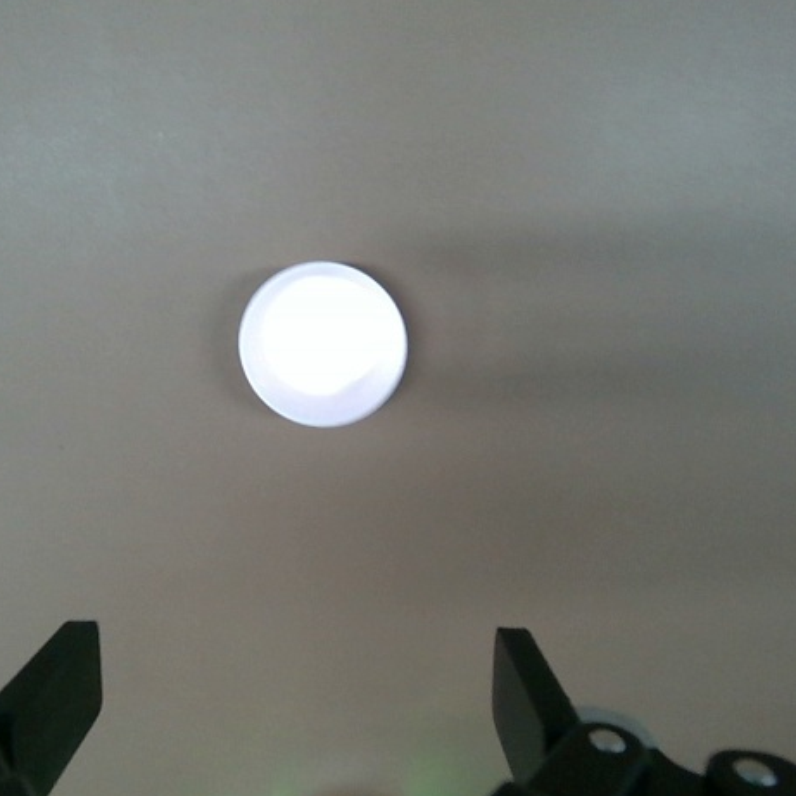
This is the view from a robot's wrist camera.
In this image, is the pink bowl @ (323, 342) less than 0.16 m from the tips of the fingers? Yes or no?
No
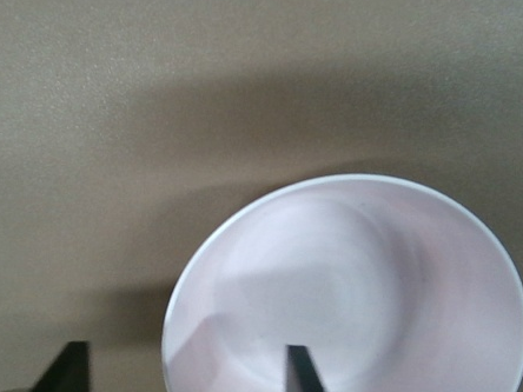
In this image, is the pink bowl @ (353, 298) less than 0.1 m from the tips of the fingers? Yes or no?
Yes
